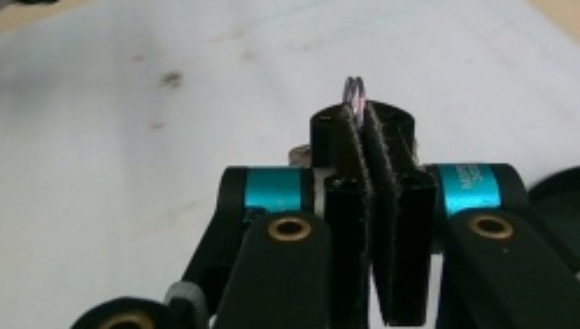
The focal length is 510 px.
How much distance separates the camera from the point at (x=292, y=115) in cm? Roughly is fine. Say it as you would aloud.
Forty-two centimetres

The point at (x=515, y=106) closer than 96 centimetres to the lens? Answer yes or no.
Yes

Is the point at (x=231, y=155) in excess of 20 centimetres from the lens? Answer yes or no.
Yes

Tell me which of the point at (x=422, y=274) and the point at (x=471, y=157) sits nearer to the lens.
The point at (x=422, y=274)

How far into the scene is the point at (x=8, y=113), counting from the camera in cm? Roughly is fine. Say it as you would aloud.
Forty-seven centimetres

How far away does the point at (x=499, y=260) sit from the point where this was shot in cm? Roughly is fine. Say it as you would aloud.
Six centimetres

